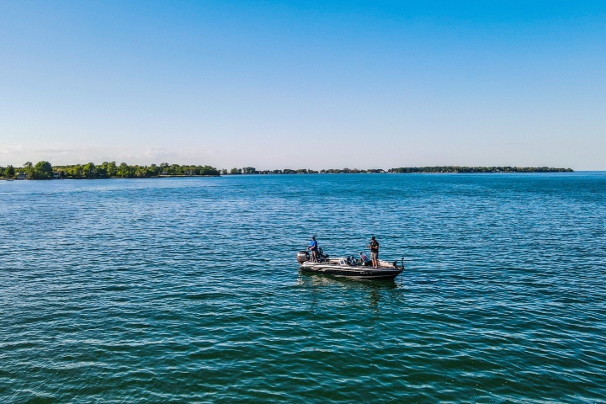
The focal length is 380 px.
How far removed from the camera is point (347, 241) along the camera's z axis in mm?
47938

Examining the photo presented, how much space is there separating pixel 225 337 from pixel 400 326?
32.3 feet

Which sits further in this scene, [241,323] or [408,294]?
[408,294]

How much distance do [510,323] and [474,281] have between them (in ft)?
27.4

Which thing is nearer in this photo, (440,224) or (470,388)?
(470,388)

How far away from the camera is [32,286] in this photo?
28.8 metres

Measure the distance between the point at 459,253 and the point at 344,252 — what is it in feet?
39.3

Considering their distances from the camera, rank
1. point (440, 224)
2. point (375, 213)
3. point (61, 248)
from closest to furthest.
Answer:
1. point (61, 248)
2. point (440, 224)
3. point (375, 213)

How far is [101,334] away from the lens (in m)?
20.7

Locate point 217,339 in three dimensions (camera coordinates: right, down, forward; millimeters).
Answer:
(-4480, 7217, 20109)

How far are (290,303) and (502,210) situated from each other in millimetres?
66145

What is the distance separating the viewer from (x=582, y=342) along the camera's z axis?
19.8 m

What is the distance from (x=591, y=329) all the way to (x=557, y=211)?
6271cm

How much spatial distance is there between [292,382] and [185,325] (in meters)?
8.24

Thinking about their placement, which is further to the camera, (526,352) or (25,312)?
(25,312)

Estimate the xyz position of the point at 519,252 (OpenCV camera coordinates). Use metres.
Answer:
(22.63, 5.32, 40.03)

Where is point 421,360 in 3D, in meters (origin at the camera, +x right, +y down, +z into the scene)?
(5.59, 7.51, 18.14)

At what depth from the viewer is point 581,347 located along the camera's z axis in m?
19.3

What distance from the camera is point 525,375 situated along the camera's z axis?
1683cm

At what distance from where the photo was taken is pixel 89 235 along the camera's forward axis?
51.3 meters

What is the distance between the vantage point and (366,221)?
213 ft

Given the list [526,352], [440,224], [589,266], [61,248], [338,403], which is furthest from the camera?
[440,224]

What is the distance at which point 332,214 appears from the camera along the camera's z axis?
250 feet
